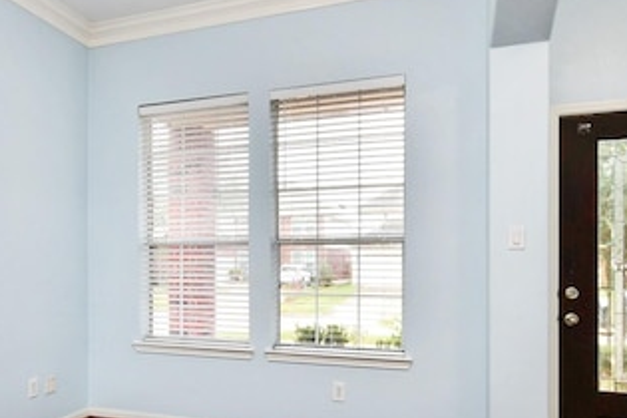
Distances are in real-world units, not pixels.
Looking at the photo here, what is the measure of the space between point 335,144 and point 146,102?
1.49m

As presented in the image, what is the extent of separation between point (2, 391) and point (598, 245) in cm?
373

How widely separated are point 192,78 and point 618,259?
297cm

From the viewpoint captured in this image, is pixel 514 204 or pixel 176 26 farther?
pixel 176 26

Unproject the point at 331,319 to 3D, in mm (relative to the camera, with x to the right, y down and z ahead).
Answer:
(104, 772, 3843)

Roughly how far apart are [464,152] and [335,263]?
1.05 meters

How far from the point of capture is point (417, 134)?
3773 millimetres

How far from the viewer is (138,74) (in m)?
4.26

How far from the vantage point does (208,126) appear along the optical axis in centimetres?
417

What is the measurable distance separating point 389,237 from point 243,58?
163 centimetres

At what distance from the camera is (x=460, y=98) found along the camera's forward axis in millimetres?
3743

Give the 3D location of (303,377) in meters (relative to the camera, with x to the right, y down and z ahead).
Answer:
(-0.08, 1.17, 3.76)

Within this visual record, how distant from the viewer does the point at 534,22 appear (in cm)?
332

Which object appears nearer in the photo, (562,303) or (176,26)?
(562,303)

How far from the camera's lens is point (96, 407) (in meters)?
4.05

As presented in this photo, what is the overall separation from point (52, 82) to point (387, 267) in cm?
270

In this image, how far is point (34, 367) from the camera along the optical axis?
348cm

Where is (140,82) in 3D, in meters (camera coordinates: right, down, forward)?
(-1.35, -0.96, 4.25)

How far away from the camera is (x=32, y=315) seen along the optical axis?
3.51 meters

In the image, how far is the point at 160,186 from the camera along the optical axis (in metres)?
4.22

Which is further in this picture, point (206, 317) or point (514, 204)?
point (206, 317)
